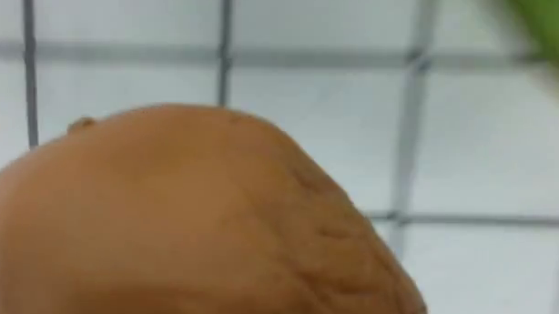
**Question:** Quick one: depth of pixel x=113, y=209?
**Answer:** Somewhere near 101 mm.

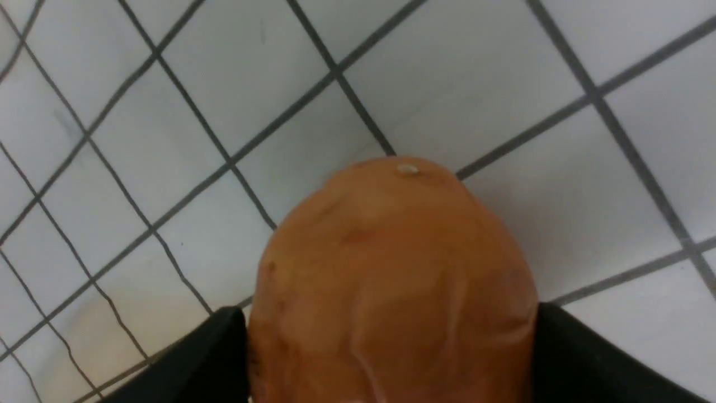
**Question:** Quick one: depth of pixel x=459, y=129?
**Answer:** Somewhere near 121 mm.

